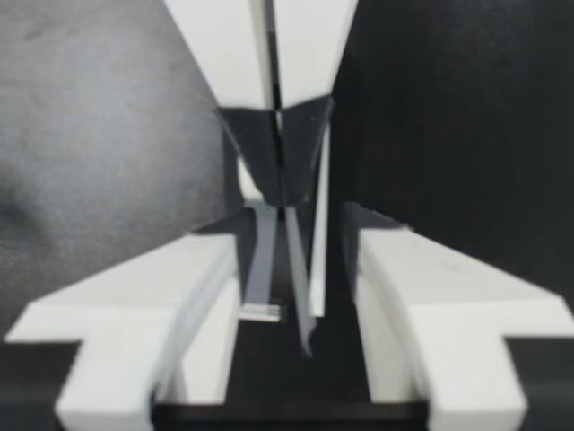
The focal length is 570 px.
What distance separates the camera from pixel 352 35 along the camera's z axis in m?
0.343

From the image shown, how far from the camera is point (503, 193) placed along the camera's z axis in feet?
1.118

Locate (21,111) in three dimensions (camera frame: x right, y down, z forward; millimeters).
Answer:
(-174, -74, 379)

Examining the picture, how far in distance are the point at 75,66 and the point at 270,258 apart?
0.594ft

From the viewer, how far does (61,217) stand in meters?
0.388

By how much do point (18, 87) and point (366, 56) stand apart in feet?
0.746

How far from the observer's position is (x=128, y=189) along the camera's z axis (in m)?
0.376

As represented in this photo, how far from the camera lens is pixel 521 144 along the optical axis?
336 mm

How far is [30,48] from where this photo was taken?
37.1 cm

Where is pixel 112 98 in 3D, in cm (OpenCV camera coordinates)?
(-11.1, -8.1, 36.8)

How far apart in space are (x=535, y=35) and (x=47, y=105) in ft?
1.004

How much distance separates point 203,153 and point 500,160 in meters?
0.182

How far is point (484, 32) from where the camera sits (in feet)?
1.089

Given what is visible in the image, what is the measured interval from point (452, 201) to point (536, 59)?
0.094 metres

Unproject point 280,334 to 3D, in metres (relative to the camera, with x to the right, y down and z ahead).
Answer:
(-0.003, 0.072, 0.371)

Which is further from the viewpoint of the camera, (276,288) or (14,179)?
(14,179)

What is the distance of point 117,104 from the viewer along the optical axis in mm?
368

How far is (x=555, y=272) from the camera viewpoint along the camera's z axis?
342 mm
